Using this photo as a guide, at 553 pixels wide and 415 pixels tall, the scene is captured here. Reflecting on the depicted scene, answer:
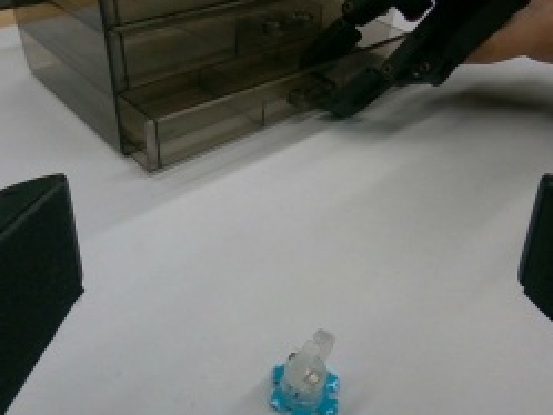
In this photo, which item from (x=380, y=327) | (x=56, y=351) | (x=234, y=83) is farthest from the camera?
(x=234, y=83)

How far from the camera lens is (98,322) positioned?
0.609 feet

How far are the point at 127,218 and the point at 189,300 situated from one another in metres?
0.06

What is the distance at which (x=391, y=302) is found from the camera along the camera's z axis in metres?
0.21

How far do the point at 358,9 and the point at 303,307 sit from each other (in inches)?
7.57

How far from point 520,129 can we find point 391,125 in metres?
0.09

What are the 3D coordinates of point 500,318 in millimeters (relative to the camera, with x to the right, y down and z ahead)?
(94, 47, 203)

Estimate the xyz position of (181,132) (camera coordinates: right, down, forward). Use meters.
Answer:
(-0.052, -0.041, 0.264)

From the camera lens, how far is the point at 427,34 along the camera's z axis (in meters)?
0.27

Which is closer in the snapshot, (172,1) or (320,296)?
(320,296)

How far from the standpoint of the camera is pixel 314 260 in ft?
0.73

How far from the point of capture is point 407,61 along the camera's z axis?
27.7 cm

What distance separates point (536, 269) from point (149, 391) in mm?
129

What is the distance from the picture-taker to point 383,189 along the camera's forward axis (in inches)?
10.53

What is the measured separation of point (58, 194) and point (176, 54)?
195mm

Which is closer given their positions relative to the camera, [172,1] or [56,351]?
[56,351]

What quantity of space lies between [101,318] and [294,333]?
76mm

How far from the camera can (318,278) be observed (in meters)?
0.21

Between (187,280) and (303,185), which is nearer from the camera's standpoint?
(187,280)

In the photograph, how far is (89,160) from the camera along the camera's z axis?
0.27m

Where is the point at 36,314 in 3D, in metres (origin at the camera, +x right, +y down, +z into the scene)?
(-0.038, 0.017, 0.075)

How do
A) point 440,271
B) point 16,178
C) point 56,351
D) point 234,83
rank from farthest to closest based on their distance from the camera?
point 234,83 → point 16,178 → point 440,271 → point 56,351

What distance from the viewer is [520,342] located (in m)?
0.20
